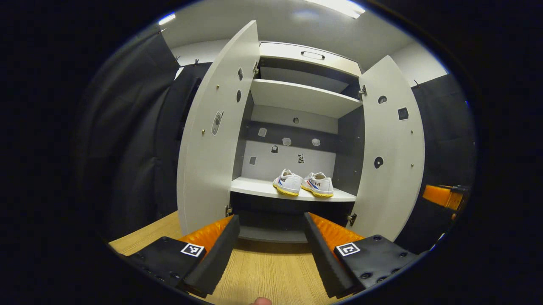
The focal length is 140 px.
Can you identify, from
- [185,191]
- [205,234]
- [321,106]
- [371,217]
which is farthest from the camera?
[321,106]

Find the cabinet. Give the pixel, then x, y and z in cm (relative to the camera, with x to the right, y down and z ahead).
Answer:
(305,97), at (15.5, -29.3, 55.0)

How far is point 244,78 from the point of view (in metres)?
0.348

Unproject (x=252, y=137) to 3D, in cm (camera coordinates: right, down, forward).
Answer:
(-9.8, -10.3, 71.6)

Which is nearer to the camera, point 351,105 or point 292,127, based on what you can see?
point 351,105

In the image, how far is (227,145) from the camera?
34.8 cm

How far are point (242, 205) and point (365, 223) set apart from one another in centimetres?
65.0

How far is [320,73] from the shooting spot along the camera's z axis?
1.718 ft

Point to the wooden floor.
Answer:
(263, 271)

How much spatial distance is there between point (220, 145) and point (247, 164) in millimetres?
423

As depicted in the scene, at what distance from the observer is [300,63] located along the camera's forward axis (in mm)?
480

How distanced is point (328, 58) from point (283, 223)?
93.3cm

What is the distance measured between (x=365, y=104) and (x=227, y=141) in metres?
0.541

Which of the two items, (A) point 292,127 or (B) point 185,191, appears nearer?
(B) point 185,191

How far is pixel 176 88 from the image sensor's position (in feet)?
2.465

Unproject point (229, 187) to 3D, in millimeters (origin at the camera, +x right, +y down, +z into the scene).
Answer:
(-135, 119, 415)

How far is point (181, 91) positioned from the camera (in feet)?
2.580

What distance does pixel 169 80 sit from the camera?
0.681 m

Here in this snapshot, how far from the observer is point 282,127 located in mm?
720
